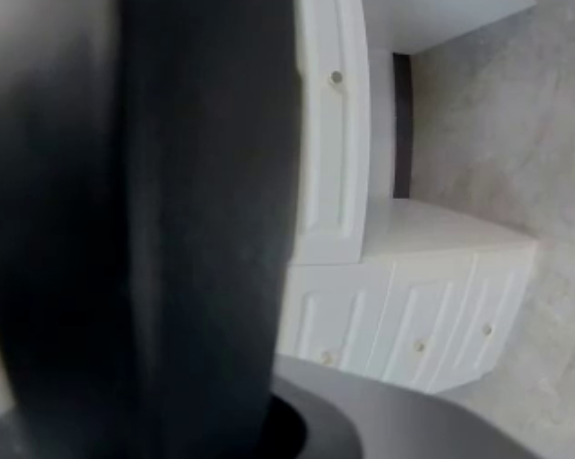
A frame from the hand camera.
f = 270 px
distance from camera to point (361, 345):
0.588 meters
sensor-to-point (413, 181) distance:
1.187 meters
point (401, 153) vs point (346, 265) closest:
point (346, 265)
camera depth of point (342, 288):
0.530 meters
